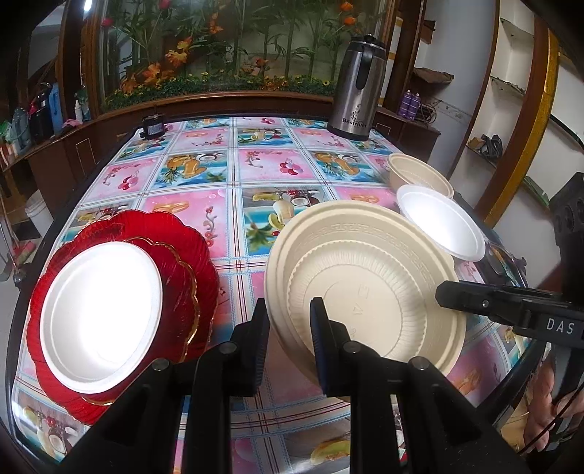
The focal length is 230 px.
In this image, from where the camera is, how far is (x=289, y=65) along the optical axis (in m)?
1.04

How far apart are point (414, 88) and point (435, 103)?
0.26 metres

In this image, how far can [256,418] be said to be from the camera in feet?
0.41

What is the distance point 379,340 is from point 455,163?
1.46 meters

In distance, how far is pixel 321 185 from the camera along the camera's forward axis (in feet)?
1.16

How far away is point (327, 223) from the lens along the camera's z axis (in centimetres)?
16.6

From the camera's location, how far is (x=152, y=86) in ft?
2.81

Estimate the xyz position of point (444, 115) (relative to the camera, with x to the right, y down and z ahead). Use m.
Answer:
(1.190, -1.014, 1.223)

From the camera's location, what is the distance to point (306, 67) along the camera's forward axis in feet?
3.51

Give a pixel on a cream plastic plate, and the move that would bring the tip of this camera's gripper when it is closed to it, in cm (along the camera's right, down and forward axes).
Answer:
(365, 277), offset (6.3, -0.8, 5.1)

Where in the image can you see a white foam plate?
(102, 314)

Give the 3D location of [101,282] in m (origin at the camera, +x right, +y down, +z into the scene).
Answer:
(-0.172, 0.033, 0.147)

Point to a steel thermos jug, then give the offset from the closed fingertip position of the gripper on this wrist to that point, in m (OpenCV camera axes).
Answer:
(356, 91), offset (0.169, -0.435, 0.334)

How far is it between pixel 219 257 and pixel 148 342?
0.13 metres

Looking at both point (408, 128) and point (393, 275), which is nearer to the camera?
point (393, 275)

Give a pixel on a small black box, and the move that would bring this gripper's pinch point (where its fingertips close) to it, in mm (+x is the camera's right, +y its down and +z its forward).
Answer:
(153, 126), offset (-347, -337, 298)

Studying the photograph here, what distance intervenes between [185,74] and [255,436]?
1500 mm

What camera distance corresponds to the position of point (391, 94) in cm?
127.7

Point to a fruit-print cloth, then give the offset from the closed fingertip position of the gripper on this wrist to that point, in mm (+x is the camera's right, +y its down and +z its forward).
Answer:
(234,204), offset (-77, -90, 161)

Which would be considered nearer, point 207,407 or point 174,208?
point 207,407

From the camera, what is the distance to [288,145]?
46.2 centimetres

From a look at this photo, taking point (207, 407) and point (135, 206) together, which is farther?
point (135, 206)
